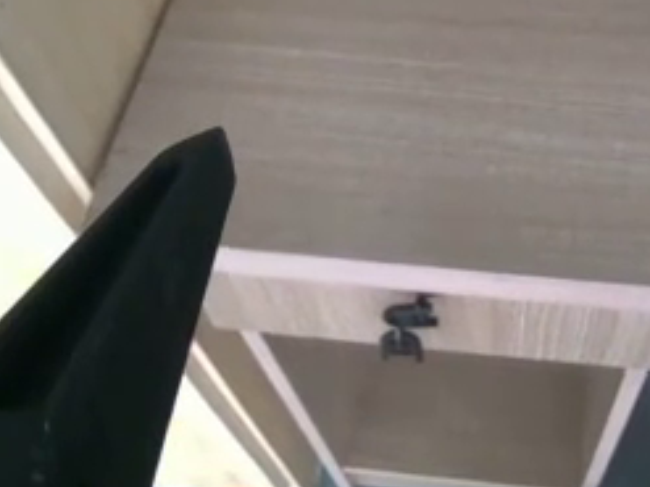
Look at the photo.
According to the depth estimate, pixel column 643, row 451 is 104.2 centimetres from the camera.
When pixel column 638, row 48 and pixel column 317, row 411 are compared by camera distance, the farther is pixel column 317, row 411.
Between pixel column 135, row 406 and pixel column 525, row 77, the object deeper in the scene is pixel column 525, row 77.
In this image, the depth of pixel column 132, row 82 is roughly 49.6 centimetres.
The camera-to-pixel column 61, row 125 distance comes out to 43.4 centimetres.
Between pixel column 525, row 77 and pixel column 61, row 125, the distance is 23.6 centimetres.
